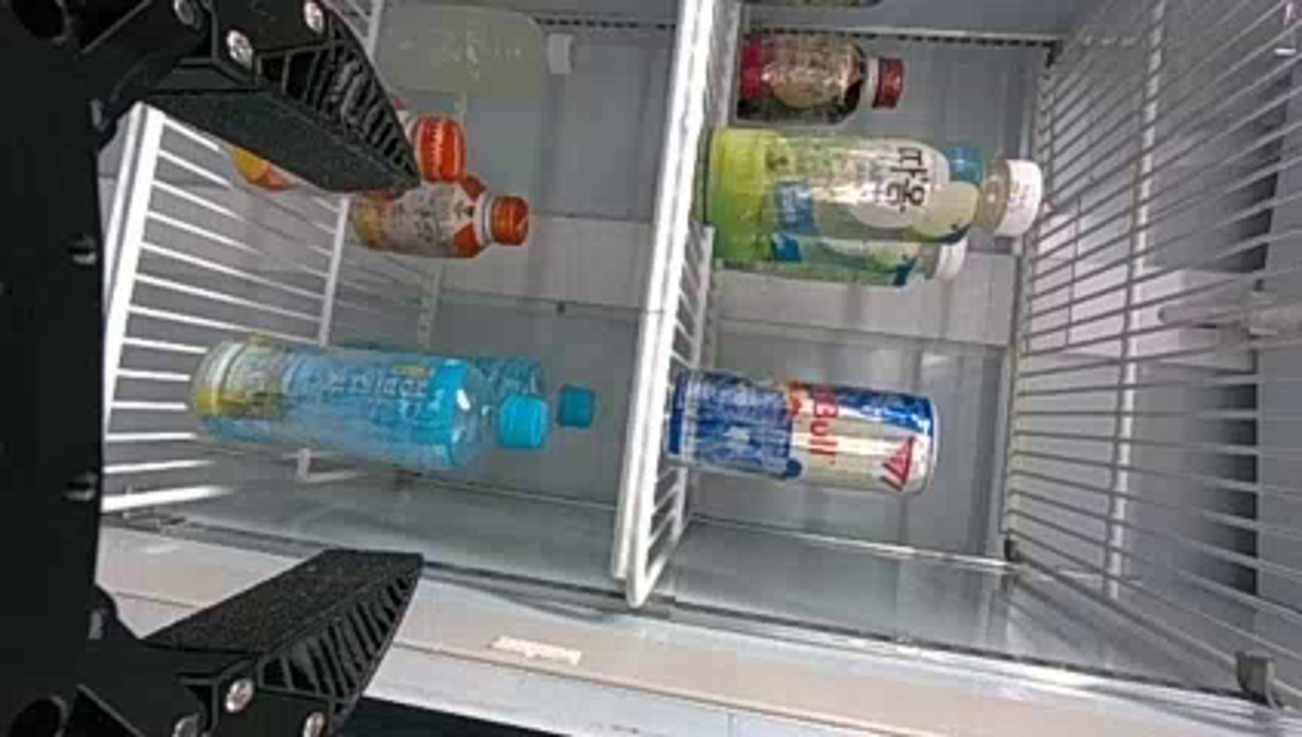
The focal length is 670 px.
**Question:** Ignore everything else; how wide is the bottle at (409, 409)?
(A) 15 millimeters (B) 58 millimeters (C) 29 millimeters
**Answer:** B

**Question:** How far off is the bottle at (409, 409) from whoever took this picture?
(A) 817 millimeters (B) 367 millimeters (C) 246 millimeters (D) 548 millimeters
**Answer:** B

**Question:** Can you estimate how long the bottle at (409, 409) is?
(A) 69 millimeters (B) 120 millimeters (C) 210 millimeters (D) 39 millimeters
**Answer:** C

